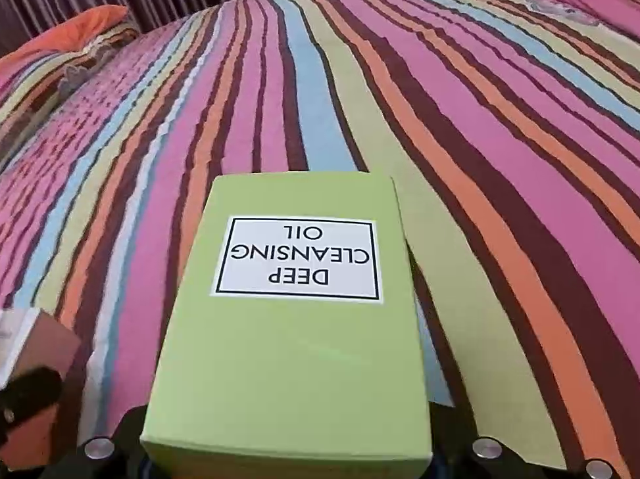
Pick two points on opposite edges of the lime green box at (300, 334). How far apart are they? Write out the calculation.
Actual size ≈ 5.7 cm
Edges: (167, 330), (420, 338)
Apparent size = √((420 − 167)² + (338 − 330)²) = 253 px
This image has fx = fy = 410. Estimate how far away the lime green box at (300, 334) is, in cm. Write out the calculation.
Distance = focal length × actual size / apparent size = 410 × 5.7 / 253 = 9.2 cm
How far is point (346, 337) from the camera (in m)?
0.085
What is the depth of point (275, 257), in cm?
10.1
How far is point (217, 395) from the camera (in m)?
0.078
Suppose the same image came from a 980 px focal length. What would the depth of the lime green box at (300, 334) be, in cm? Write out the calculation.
Distance = focal length × actual size / apparent size = 980 × 5.7 / 253 = 22.1 cm
